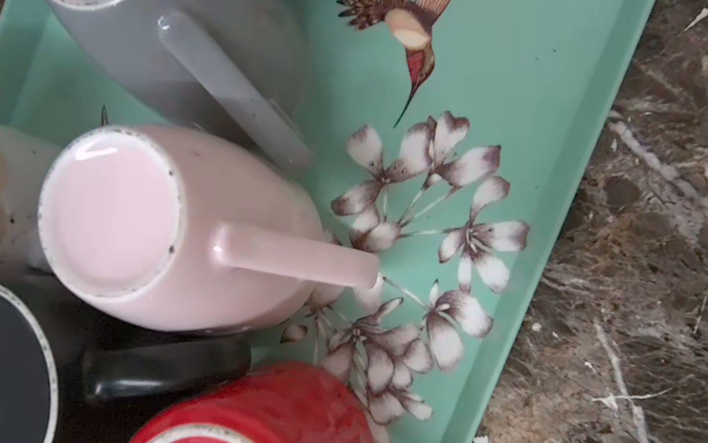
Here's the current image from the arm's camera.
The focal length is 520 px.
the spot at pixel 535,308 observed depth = 24 cm
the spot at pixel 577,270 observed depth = 24 cm
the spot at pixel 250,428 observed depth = 17 cm
